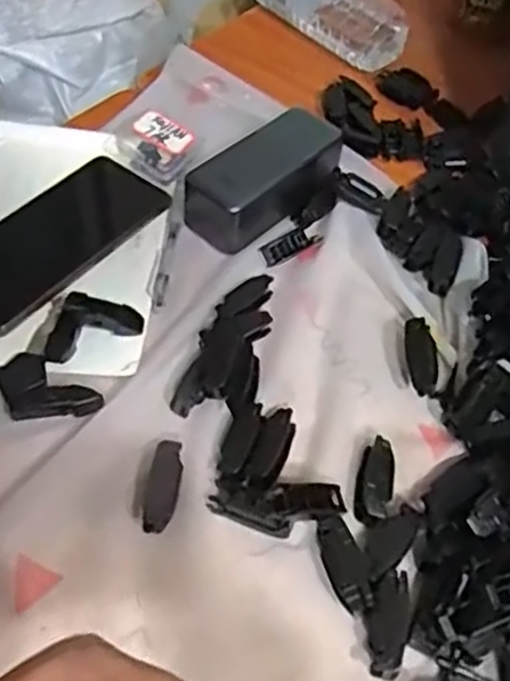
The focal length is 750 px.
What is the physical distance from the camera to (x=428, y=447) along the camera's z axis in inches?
18.48

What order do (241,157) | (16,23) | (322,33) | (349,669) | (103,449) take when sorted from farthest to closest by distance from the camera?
1. (16,23)
2. (322,33)
3. (241,157)
4. (103,449)
5. (349,669)

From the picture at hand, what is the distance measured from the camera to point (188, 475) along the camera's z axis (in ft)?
1.441

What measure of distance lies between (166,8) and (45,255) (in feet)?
2.750

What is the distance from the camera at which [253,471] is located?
441mm

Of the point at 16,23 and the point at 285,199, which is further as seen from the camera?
the point at 16,23

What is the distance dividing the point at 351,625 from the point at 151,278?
25.4cm

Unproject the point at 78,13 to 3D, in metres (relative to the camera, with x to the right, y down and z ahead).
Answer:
(-0.267, -0.492, 1.081)

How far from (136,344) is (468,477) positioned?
220 mm

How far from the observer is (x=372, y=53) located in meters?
0.671

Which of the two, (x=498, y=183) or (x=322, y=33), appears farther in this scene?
(x=322, y=33)

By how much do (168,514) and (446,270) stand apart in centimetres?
25.8

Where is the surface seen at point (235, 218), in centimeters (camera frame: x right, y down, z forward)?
(-1.4, -8.8, 53.7)

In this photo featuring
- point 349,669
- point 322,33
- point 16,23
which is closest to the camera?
point 349,669

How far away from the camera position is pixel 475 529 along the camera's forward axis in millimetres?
416

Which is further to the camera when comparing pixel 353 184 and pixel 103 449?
pixel 353 184

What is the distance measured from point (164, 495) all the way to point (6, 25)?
881 millimetres

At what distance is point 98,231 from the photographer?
0.533 m

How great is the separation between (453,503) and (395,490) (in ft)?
0.122

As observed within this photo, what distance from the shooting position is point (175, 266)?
1.761ft

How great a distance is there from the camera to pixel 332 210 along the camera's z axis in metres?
0.566

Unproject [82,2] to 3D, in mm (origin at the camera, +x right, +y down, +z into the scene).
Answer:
(-260, -508, 1080)

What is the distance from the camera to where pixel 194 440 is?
0.454 metres
